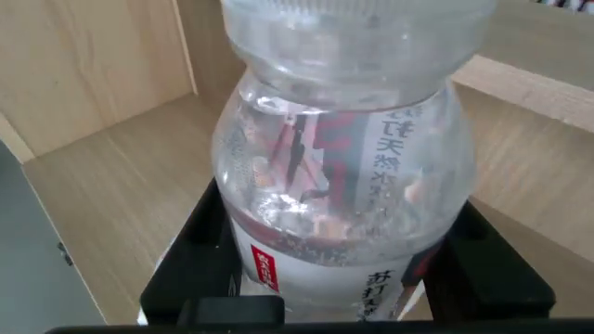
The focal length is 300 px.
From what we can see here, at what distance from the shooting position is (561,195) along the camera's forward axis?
0.388 meters

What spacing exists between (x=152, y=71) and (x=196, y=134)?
0.148 meters

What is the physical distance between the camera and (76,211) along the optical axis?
17.50 inches

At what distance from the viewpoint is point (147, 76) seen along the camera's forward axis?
0.579m

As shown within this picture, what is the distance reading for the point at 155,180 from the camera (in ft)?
1.627

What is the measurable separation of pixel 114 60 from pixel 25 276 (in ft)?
3.467

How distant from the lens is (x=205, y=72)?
64.4cm

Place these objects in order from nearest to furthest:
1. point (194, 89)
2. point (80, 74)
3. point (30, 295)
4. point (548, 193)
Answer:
point (548, 193) → point (80, 74) → point (194, 89) → point (30, 295)

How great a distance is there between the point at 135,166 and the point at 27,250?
106.4cm

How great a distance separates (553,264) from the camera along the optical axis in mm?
415

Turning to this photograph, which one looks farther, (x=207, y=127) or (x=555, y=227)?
(x=207, y=127)

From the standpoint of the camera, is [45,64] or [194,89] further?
[194,89]

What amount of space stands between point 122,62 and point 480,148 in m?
0.600

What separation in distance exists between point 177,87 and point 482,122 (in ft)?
1.834

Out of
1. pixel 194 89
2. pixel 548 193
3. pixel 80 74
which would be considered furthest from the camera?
pixel 194 89

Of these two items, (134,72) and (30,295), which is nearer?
(134,72)

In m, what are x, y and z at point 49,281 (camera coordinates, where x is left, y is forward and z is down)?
(0.890, 1.085, 0.419)

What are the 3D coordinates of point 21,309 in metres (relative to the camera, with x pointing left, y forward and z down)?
(0.926, 1.018, 0.486)

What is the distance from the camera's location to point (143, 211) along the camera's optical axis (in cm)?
45.0

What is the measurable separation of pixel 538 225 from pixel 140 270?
21.34 inches

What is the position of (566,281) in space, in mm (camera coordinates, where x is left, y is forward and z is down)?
(-354, 397, 153)

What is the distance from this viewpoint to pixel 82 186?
0.477 metres

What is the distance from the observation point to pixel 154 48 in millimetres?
559
